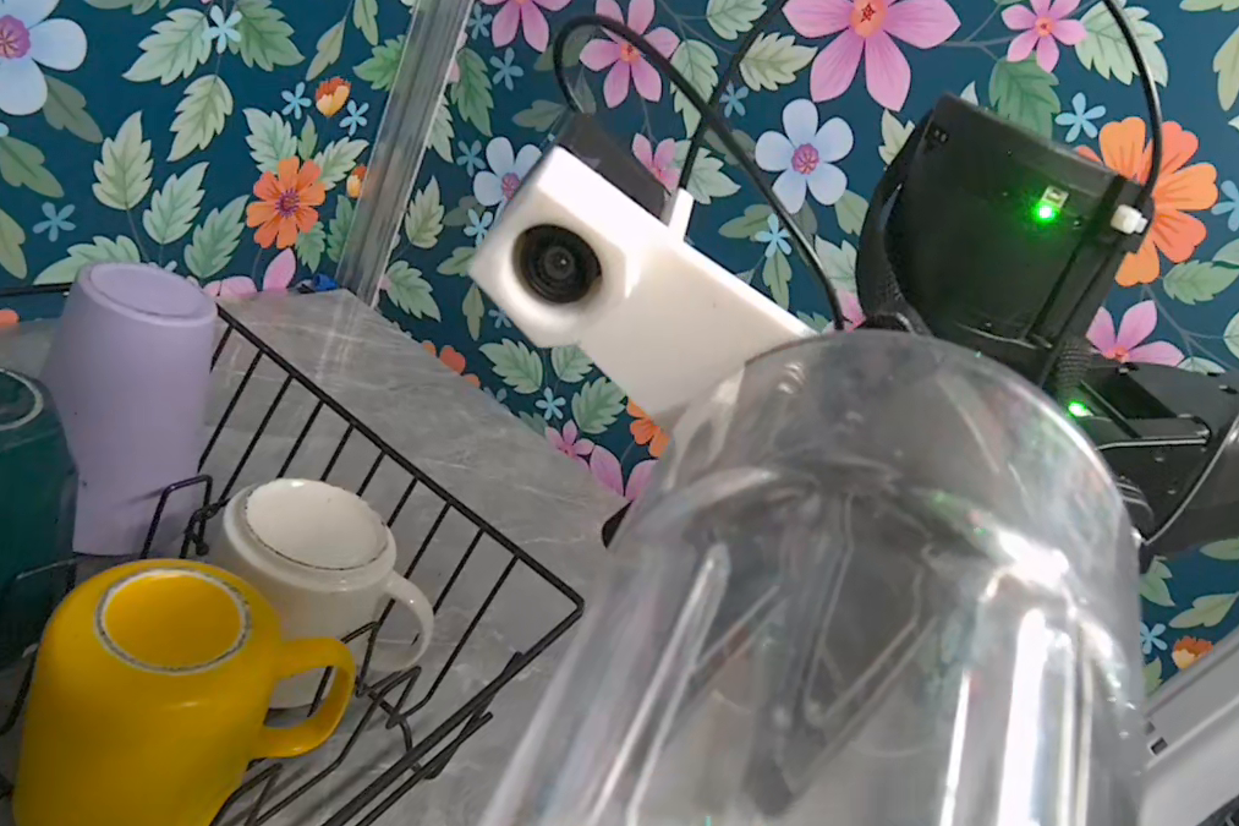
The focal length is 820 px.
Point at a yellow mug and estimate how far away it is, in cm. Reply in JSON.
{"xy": [155, 714], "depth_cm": 29.3}
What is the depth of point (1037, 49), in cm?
64.9
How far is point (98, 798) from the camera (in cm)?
30.6
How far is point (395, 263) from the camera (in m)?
0.90
